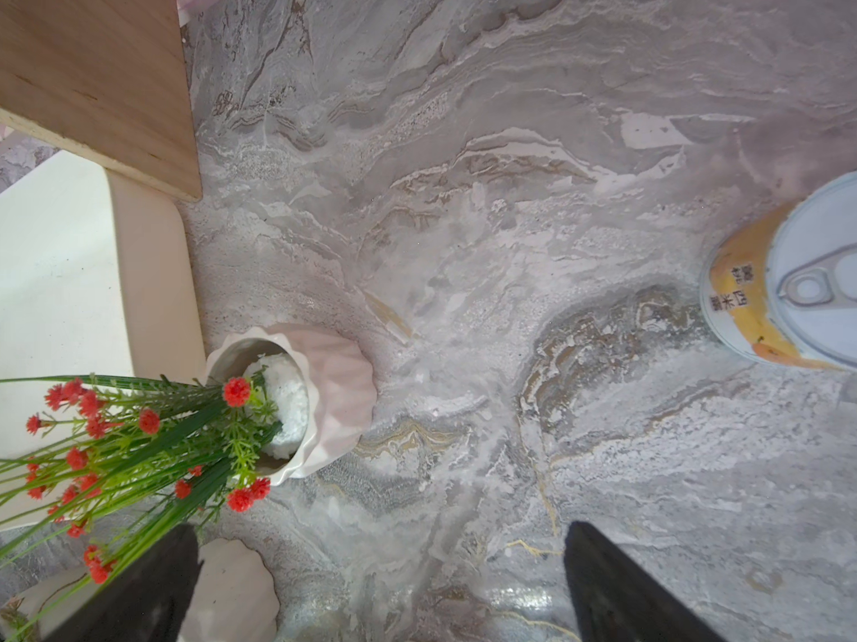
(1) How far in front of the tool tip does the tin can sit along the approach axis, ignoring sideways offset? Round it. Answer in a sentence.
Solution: Moving straight along its axis, the tool tip reaches the level of the tin can after 8 cm.
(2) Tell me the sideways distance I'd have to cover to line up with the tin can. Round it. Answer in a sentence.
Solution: The side-to-side move that centers the gripper on the tin can is 17 cm to the right.
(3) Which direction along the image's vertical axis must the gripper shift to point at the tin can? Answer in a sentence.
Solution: Judging by the wrist camera, the tool tip reaches alignment with the tin can by moving up.
